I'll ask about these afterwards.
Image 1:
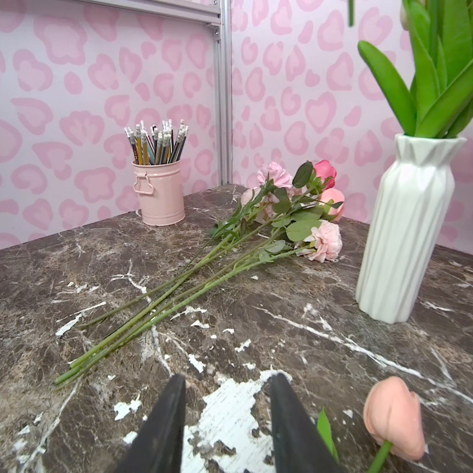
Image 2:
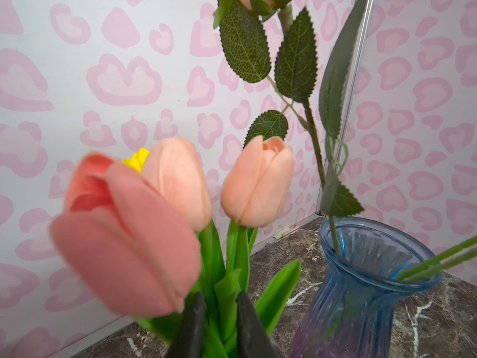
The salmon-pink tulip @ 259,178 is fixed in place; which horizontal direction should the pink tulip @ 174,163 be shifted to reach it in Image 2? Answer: Right.
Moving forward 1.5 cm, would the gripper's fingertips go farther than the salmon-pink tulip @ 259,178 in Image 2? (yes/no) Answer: No.
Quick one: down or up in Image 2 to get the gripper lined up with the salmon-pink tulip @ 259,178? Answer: Up.
